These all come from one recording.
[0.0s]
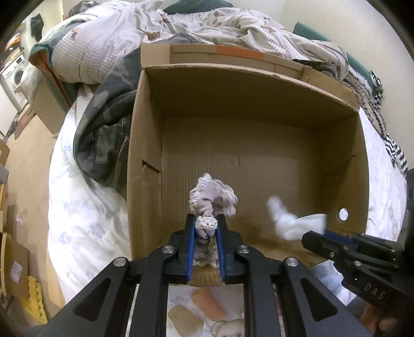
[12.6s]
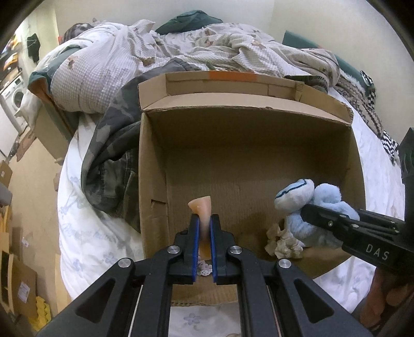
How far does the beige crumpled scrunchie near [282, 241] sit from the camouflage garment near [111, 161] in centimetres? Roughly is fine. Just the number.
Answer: 27
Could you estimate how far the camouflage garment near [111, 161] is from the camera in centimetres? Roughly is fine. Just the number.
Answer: 21
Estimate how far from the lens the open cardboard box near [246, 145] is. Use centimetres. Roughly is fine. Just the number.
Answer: 24
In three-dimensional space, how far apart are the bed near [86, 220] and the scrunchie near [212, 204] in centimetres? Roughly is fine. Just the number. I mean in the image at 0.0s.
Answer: 19
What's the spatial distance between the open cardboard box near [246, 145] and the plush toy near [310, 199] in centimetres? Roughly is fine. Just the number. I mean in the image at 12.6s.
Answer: 13
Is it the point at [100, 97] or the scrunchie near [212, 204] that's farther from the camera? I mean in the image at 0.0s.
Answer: point at [100, 97]
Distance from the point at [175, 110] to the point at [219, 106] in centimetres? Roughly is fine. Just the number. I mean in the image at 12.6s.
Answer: 4
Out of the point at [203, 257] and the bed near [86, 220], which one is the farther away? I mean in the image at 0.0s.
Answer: bed near [86, 220]
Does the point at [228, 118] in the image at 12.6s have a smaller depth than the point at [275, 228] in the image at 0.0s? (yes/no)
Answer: yes
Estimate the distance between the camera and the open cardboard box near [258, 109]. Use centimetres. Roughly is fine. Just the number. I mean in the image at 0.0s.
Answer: 19
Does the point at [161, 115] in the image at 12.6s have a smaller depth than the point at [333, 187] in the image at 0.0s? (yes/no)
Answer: yes
